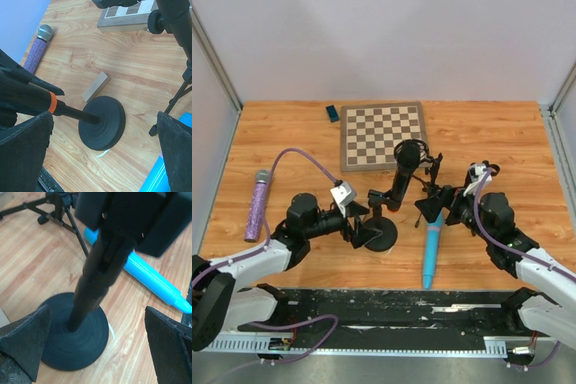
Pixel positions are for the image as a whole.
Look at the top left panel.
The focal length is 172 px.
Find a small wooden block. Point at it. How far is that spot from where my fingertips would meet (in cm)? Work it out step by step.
Where the fingertips would meet: at (103, 115), depth ≈ 14.9 cm
Small wooden block: at (95, 87), depth ≈ 37.9 cm
Forward = object depth − fingertip depth = 37.9 − 14.9 = 23.0 cm
Right of the fingertips ≈ -2.6 cm
Down from the fingertips ≈ -3.6 cm
Distance = √(forward² + right² + down²) = √(23.0² + (-2.6)² + (-3.6)²) = 23.4 cm
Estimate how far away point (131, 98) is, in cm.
33.0
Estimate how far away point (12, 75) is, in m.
0.161
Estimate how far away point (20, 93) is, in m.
0.162
